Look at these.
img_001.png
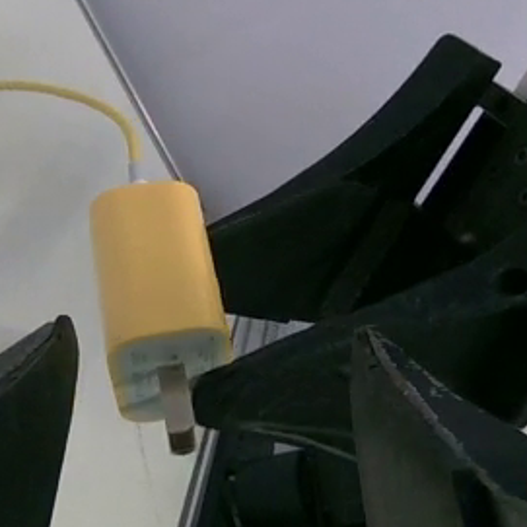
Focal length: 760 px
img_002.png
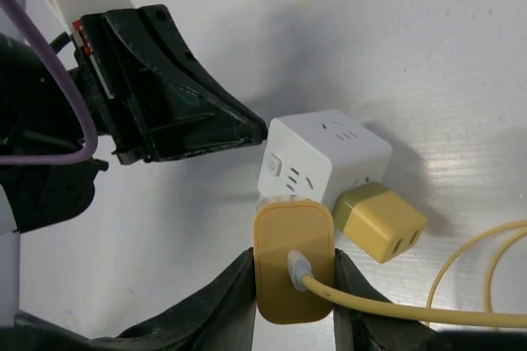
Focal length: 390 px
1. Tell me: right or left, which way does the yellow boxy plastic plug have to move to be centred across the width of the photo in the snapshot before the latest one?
right
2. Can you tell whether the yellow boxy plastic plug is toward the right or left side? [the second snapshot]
right
